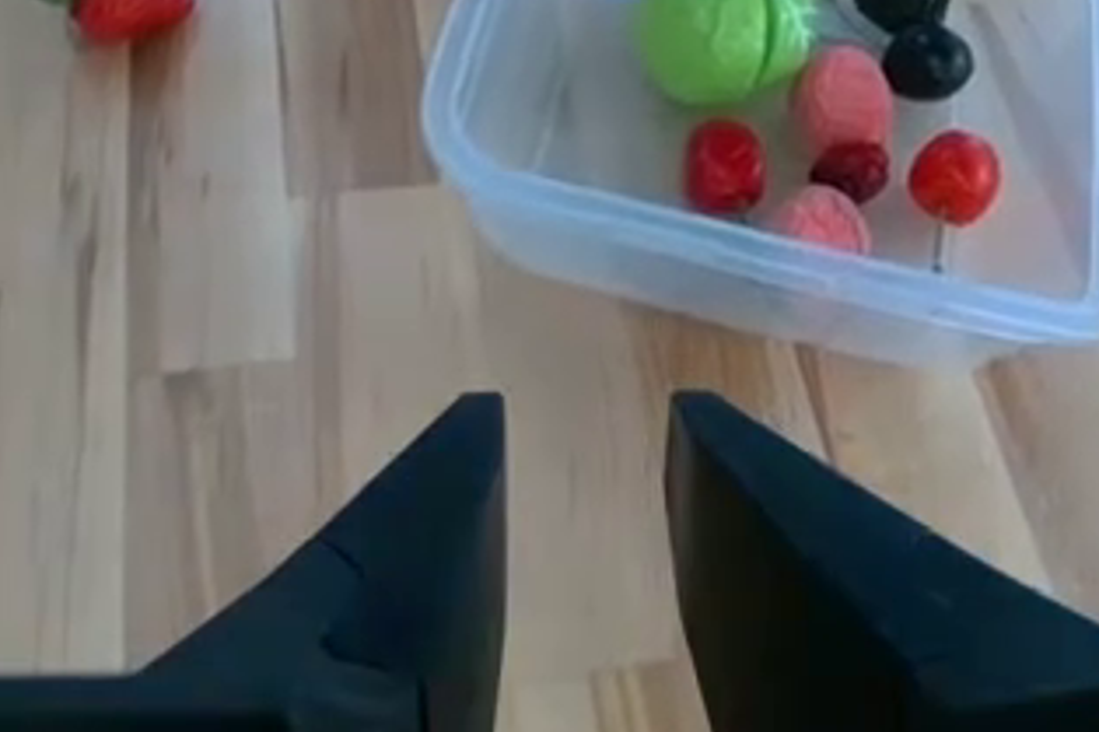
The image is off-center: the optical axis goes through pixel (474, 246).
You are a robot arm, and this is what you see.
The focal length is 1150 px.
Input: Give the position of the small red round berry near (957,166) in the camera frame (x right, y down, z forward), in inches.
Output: 5.1, -0.9, 12.5
